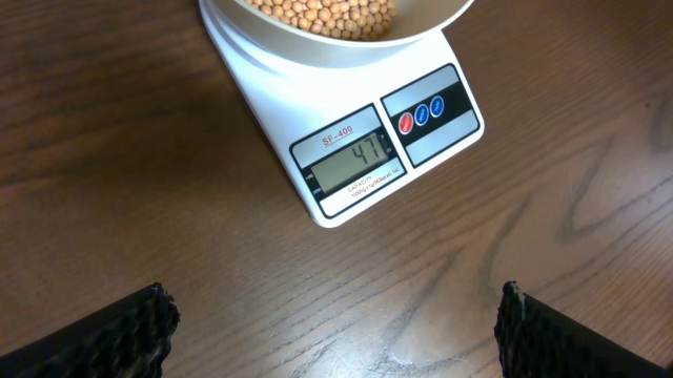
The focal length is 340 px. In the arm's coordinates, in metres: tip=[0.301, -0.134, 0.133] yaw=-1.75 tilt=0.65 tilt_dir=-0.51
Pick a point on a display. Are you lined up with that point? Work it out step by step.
Display: pixel (363, 155)
Where the gripper would land, going straight down: (288, 269)
Gap right in the picture ≈ 0.046 m
Gap up in the picture ≈ 0.076 m
Picture right, in the arm's axes = (cos(yaw), sin(yaw)) = (cos(-1.75), sin(-1.75)) = (-0.178, -0.984)
Picture up, in the arm's axes = (-sin(yaw), cos(yaw)) = (0.984, -0.178)
Move = gap right · picture right + gap up · picture up = 0.046 · (-0.178, -0.984) + 0.076 · (0.984, -0.178) = (0.067, -0.059) m
Goal = tip + move = (0.301, -0.134) + (0.067, -0.059) = (0.368, -0.193) m
Length of the move = √(0.067² + (-0.059)²) = 0.089 m
Lined up (within 0.02 m)? 0.089 ≥ 0.02, so no
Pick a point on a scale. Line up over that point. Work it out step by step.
Scale: pixel (365, 124)
Where the gripper would land, going straight down: (288, 269)
Gap right in the picture ≈ 0.046 m
Gap up in the picture ≈ 0.098 m
Picture right, in the arm's axes = (cos(yaw), sin(yaw)) = (cos(-1.75), sin(-1.75)) = (-0.178, -0.984)
Picture up, in the arm's axes = (-sin(yaw), cos(yaw)) = (0.984, -0.178)
Move = gap right · picture right + gap up · picture up = 0.046 · (-0.178, -0.984) + 0.098 · (0.984, -0.178) = (0.088, -0.063) m
Goal = tip + move = (0.301, -0.134) + (0.088, -0.063) = (0.389, -0.197) m
Length of the move = √(0.088² + (-0.063)²) = 0.108 m
Lined up already (within 0.02 m)? 0.108 ≥ 0.02, so no
